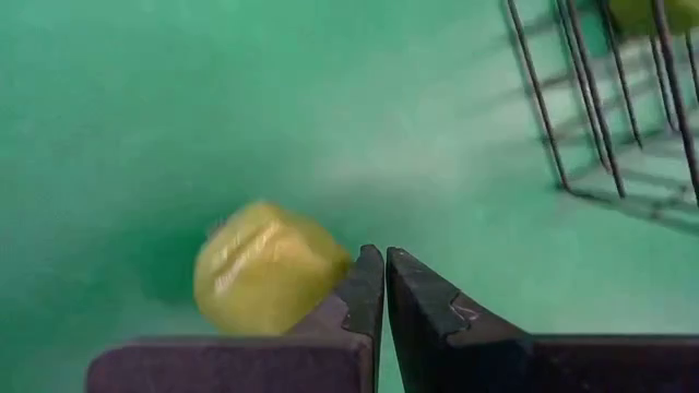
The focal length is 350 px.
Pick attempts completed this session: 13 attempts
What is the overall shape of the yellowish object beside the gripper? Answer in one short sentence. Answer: It is roughly round, with a slightly lumpy outline.
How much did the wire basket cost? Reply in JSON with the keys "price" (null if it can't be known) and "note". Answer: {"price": null, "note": "The photo can't show what the basket cost."}
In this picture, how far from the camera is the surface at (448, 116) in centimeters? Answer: ~15.5cm.
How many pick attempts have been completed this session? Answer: 13 attempts
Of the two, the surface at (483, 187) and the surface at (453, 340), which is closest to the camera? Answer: The surface at (453, 340).
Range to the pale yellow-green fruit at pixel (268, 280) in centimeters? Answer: ~10.3cm.
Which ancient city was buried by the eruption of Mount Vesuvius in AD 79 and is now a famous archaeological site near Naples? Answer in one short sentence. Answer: Pompeii was buried by that eruption.
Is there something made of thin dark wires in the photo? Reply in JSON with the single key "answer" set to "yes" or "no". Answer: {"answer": "yes"}
